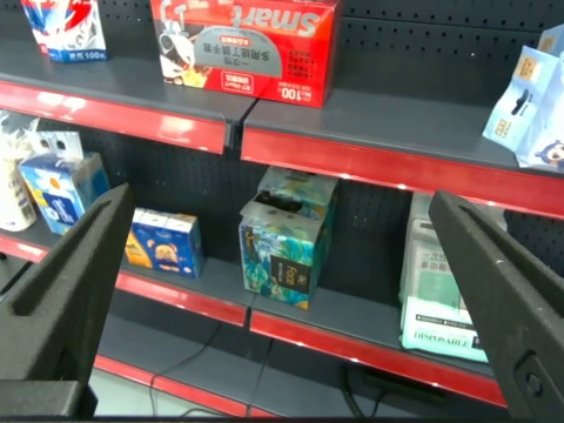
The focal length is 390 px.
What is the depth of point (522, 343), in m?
0.085
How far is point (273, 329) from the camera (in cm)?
71.8
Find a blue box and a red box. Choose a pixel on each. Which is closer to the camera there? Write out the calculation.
Blue box: pixel (66, 181), depth ≈ 71.5 cm
Red box: pixel (249, 47), depth ≈ 47.7 cm
Comparison: 47.7 < 71.5
Closer to the camera: red box
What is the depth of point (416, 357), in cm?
65.5
